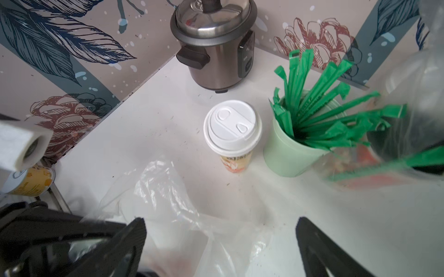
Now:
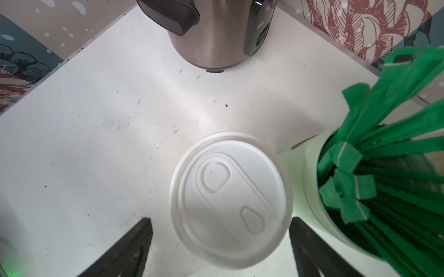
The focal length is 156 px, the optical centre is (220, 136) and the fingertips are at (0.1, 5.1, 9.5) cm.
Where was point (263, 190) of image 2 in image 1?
[245, 116]
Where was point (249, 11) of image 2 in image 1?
[237, 52]
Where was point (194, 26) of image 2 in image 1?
[207, 64]
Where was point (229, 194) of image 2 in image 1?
[230, 120]
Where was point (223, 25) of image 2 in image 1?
[223, 62]
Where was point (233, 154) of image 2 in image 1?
[231, 105]
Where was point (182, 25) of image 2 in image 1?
[201, 63]
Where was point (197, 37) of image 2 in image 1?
[208, 71]
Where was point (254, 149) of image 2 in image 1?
[240, 102]
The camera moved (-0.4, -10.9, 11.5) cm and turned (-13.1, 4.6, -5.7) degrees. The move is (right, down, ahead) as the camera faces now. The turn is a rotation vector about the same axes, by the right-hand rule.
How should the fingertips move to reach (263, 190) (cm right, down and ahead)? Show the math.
In image 1: (245, 116)
Lens distortion: small
With the camera's turn undone = (245, 116) rotated by (13.1, -4.6, 5.7) degrees = (237, 81)
Shift in y = 81 - 190 = -109 px
Pixels from centre = 81 - 136 = -55 px
Depth = (focal length * move down - pixels from centre * move ahead) / shift = (156 * (-10.9) - (-55) * 11.5) / (-109) = (-1700.4 - (-632.5)) / (-109) = -1067.9 / (-109) = 9.8 cm
Right of the camera: about 2.7 cm
Down from the camera: about 3.1 cm
Offset = (right, down, depth) - fingertips = (2.7, 3.1, 9.8) - (0.1, 5.1, 9.5) = (2.6, -2.0, 0.3) cm
Between the fingers? maybe
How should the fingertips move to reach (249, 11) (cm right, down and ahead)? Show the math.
In image 1: (237, 52)
Lens distortion: small, but non-square pixels can throw off triangulation
Estimated depth: about 20.8 cm
Right of the camera: about 3.8 cm
Down from the camera: about -15.7 cm
Offset = (right, down, depth) - fingertips = (3.8, -15.7, 20.8) - (0.1, 5.1, 9.5) = (3.7, -20.8, 11.3) cm
Between the fingers? no
